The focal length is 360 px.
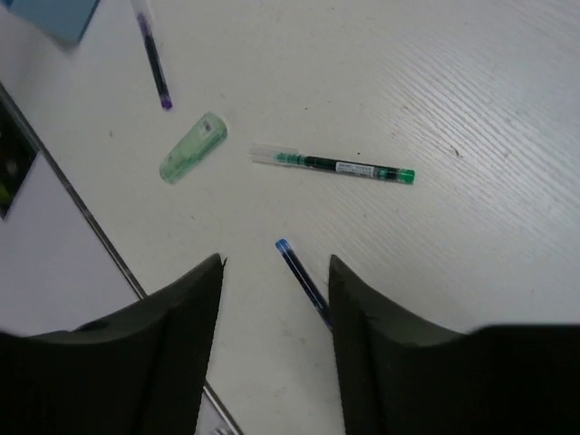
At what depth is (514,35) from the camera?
23.5 cm

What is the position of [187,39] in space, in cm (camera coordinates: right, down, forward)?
(-10.5, -18.7, 35.8)

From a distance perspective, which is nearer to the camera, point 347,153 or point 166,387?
point 166,387

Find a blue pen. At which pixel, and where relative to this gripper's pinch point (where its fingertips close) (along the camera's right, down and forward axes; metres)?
(301,276), offset (0.015, 0.028, 0.144)

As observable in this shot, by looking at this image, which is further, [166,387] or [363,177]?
[363,177]

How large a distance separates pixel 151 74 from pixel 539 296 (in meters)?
0.40

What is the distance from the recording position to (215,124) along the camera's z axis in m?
0.33

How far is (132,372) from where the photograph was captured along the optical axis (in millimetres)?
63

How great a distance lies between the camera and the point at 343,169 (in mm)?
276

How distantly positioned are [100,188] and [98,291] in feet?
0.39

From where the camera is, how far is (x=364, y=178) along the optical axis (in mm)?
277

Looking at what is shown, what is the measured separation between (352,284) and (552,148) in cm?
19.9

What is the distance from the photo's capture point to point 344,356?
0.10 metres

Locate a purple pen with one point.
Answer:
(155, 65)

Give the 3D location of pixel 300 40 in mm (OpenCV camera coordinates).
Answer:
(9, -157, 303)

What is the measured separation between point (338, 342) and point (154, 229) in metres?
0.30

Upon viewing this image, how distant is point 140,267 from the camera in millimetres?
379

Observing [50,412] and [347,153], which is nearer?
[50,412]

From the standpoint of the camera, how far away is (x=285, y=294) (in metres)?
0.30

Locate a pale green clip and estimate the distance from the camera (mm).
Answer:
(192, 148), 336 mm
